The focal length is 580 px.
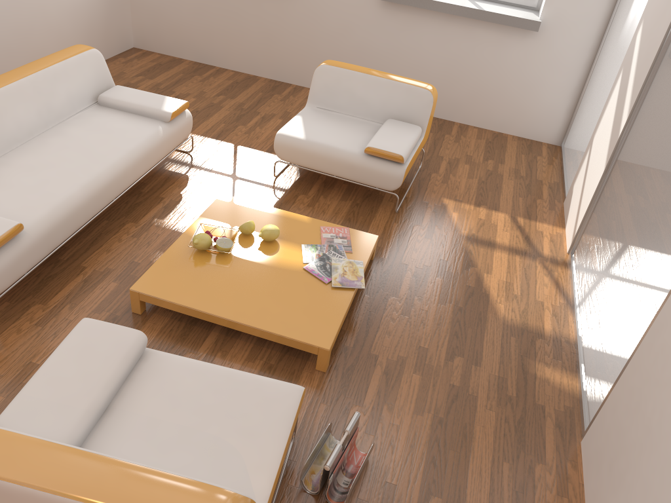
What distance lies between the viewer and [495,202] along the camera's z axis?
422 centimetres

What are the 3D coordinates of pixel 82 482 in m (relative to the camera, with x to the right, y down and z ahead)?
(-0.62, 0.56, 1.42)

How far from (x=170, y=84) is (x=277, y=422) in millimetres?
4062

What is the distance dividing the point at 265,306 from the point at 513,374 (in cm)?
125

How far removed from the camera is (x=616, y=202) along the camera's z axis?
3.08 meters

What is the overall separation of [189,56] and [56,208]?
338 centimetres

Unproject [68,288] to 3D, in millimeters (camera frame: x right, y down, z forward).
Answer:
(-1343, 186, 2924)

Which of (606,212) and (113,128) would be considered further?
(113,128)

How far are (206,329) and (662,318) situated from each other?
195cm

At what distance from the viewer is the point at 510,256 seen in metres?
3.67

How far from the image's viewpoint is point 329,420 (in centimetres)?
247

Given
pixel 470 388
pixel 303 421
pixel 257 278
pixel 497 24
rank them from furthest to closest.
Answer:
pixel 497 24 → pixel 257 278 → pixel 470 388 → pixel 303 421

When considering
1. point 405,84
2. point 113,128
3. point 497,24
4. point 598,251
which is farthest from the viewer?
point 497,24

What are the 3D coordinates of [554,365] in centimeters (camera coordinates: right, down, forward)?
(110, 57, 292)

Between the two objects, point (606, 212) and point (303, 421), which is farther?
point (606, 212)

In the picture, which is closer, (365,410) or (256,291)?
(365,410)

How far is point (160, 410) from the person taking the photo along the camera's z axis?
198cm

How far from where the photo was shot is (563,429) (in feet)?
8.52

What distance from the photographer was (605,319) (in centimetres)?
273

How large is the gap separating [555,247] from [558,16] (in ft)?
6.82

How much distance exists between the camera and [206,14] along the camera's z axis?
5493mm

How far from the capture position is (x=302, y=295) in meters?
2.87

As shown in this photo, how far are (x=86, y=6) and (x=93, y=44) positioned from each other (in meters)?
0.34
